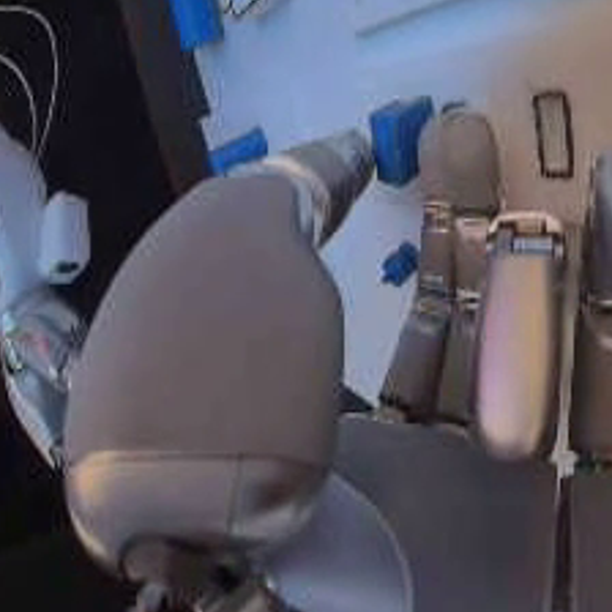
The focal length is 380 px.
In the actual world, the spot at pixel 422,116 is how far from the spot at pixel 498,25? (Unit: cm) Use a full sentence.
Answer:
The vector from the spot at pixel 422,116 to the spot at pixel 498,25 has a length of 3.9 cm.
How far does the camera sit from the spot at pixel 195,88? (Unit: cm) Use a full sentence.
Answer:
In camera coordinates, the spot at pixel 195,88 has a depth of 34.1 cm.
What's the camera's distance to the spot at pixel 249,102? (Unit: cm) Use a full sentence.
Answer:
The range from the camera to the spot at pixel 249,102 is 24.2 cm.
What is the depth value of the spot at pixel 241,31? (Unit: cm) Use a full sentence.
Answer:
The range from the camera to the spot at pixel 241,31 is 21.4 cm.
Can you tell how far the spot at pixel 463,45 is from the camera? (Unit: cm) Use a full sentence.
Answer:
The camera is separated from the spot at pixel 463,45 by 10.2 cm.
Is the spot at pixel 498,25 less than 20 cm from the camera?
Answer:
Yes
